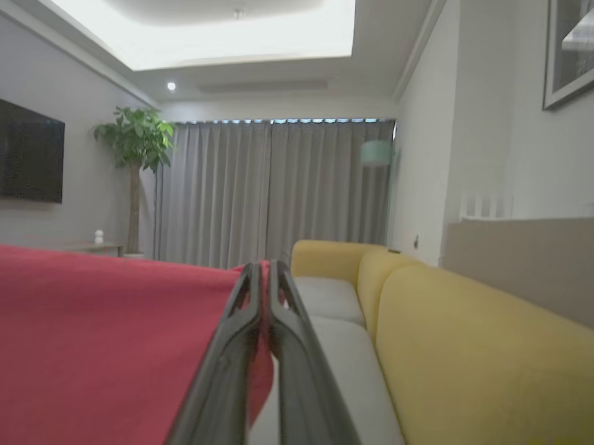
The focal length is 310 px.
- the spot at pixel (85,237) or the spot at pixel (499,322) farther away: spot at pixel (85,237)
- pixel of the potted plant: (135,139)
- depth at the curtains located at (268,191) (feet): 12.3
